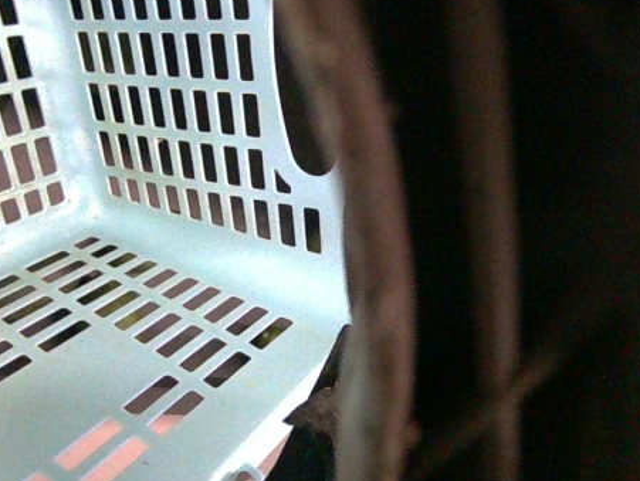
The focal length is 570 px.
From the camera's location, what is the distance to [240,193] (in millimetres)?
291

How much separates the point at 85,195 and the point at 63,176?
0.058 ft

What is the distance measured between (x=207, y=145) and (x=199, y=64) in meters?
0.041

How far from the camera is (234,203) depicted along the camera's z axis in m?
0.297

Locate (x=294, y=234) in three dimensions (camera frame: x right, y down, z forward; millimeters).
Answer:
(-13, -3, 286)

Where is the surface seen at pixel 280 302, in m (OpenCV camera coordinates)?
(-0.019, 0.030, 0.279)

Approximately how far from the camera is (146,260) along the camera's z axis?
31.1 centimetres

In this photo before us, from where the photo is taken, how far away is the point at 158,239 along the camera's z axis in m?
0.321

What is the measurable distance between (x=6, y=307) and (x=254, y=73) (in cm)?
16.9

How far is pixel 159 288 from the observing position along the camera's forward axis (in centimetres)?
29.3

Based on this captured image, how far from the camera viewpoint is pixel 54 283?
0.299 m

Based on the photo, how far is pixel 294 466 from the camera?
77 millimetres

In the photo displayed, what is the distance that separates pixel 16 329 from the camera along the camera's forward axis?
10.56 inches

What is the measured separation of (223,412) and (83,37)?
8.23 inches

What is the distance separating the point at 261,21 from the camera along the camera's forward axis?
0.240 metres

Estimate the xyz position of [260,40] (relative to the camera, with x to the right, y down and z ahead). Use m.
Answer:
(-0.026, -0.087, 0.245)

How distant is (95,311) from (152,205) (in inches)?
2.99

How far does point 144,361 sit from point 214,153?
0.106 m
